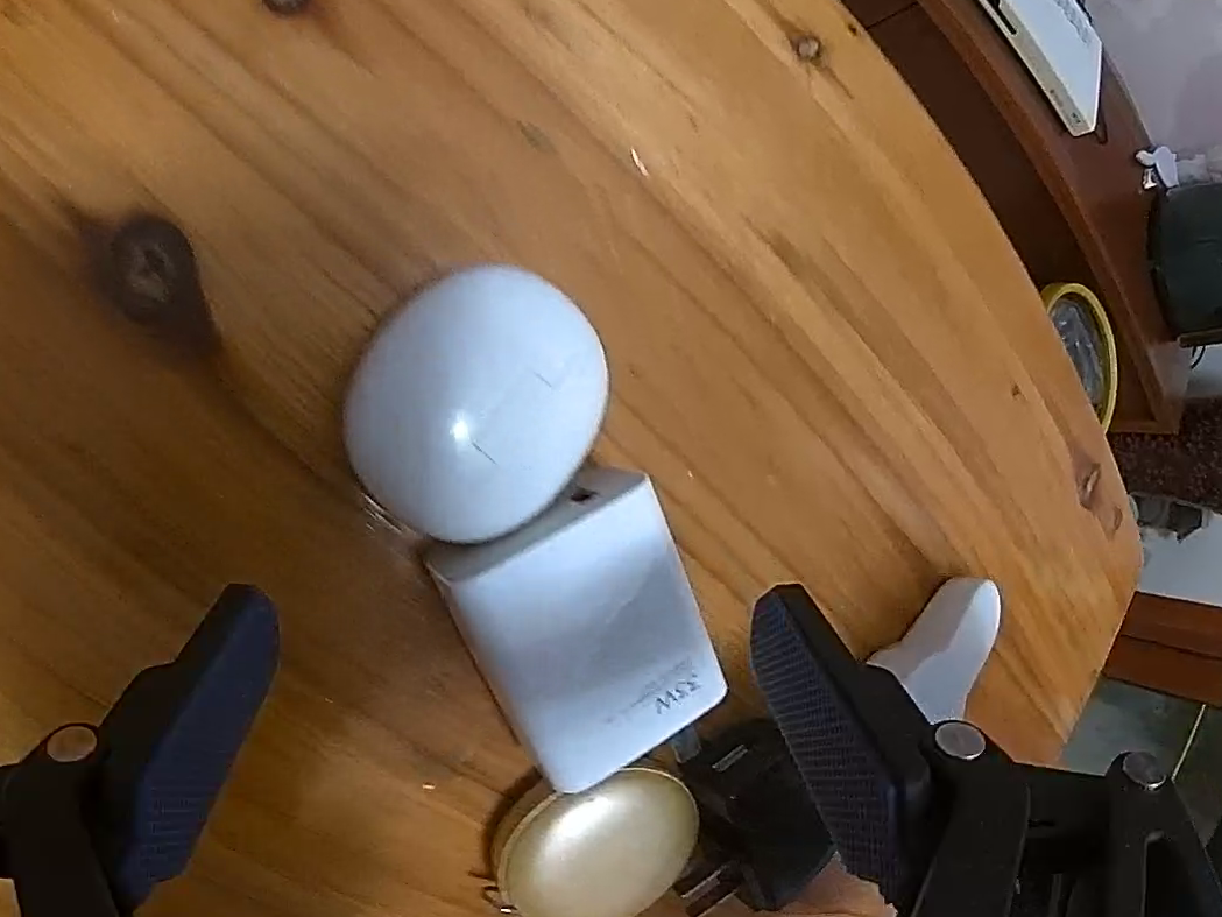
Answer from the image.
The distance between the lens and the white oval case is 5.1 inches.
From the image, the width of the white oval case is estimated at 2.1 inches.
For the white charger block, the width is 1.8 inches.
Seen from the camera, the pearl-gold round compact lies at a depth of 5.7 inches.
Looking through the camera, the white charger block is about 5.1 inches away.
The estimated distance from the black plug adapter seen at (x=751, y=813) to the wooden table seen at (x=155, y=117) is 8.4 inches.
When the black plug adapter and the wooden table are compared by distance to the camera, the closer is the wooden table.
